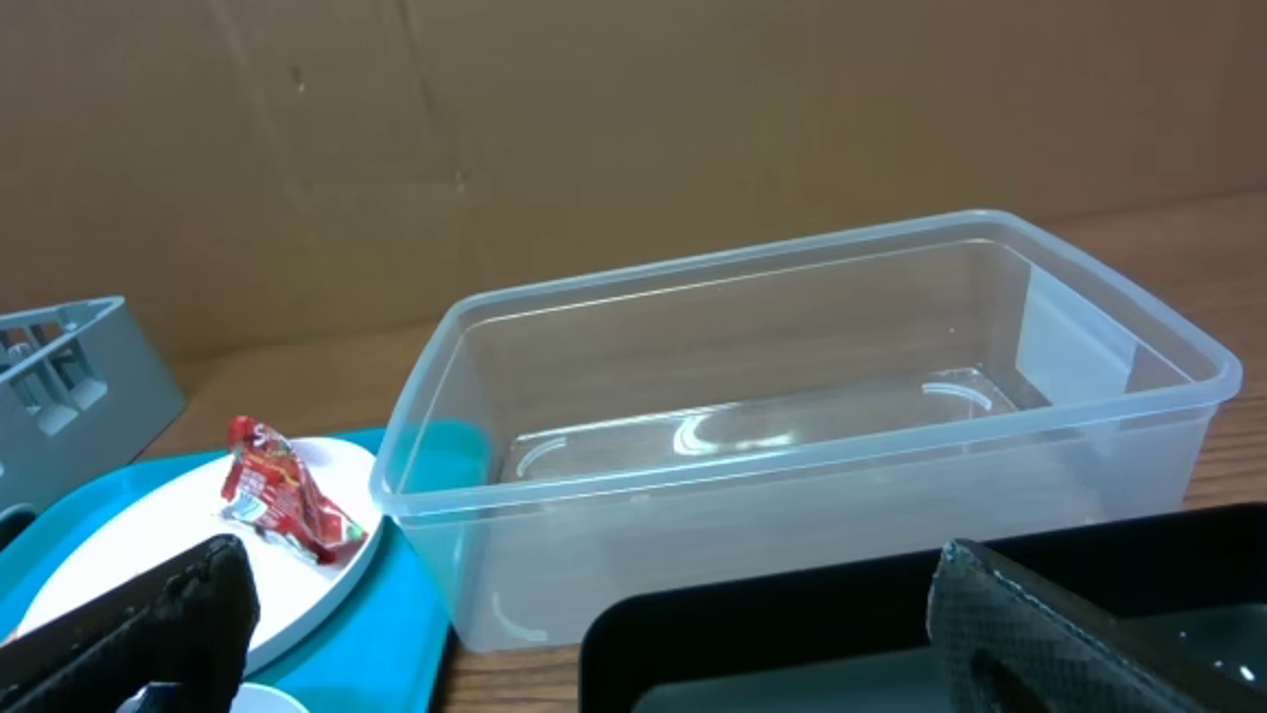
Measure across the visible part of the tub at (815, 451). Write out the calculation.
Real size ≈ 31.1 cm
Opposite edges: (377, 501), (1189, 322)
Size in pixels = sqrt((1189 - 377)^2 + (501 - 322)^2) = 831 px
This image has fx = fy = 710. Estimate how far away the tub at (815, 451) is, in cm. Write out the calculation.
Distance from the camera = focal length * real size / size in pixels = 710 * 31.1 / 831 = 26.6 cm
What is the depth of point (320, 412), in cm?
54.9
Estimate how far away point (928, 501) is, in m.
0.27
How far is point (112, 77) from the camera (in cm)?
57.0
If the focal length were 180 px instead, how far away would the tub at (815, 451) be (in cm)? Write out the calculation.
Distance from the camera = focal length * real size / size in pixels = 180 * 31.1 / 831 = 6.7 cm
